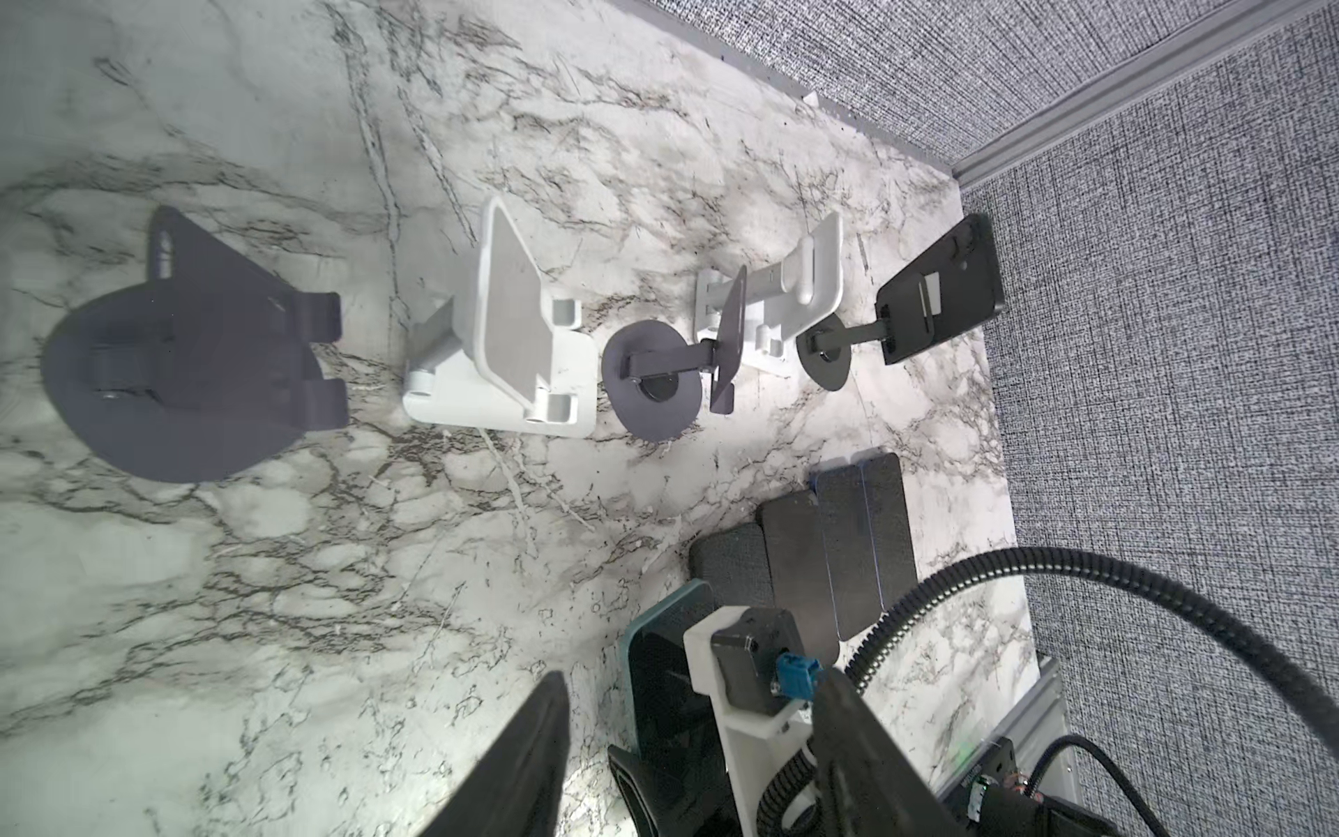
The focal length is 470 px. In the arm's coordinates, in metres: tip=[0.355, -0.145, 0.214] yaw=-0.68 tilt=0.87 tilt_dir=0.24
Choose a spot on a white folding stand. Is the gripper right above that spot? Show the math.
White folding stand: pixel (504, 367)
Where the gripper would land: (463, 589)
Error right in the image ≈ -0.013 m, ignoring height (the point only appears right of the landing spot because of the viewpoint)
Error up in the image ≈ 0.090 m
Image right, in the arm's axes = (cos(yaw), sin(yaw)) = (cos(-0.68), sin(-0.68)) = (0.778, -0.629)
Image up, in the arm's axes = (-sin(yaw), cos(yaw)) = (0.629, 0.778)
Move = error right × image right + error up × image up = -0.013 × (0.778, -0.629) + 0.090 × (0.629, 0.778) = (0.046, 0.078) m
Target = tip + move = (0.355, -0.145) + (0.046, 0.078) = (0.401, -0.067) m
Distance to move = √(0.046² + 0.078²) = 0.091 m
Lined up (within 0.02 m)? 0.091 ≥ 0.02, so no
